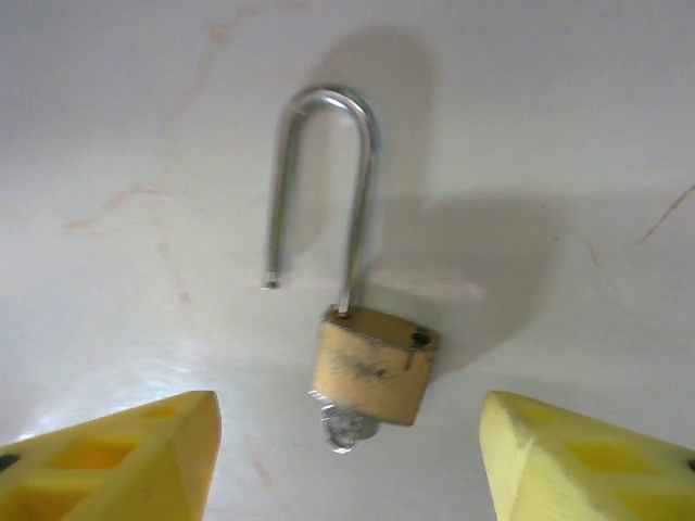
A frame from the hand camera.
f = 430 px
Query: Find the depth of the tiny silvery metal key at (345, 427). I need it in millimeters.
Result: around 127 millimeters
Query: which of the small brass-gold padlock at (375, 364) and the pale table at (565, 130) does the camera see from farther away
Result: the small brass-gold padlock
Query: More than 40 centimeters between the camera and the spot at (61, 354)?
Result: nope
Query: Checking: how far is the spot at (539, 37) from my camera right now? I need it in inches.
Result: around 3.1 inches
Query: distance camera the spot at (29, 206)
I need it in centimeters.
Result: around 13.6 centimeters
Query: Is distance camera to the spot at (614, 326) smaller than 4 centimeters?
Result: nope
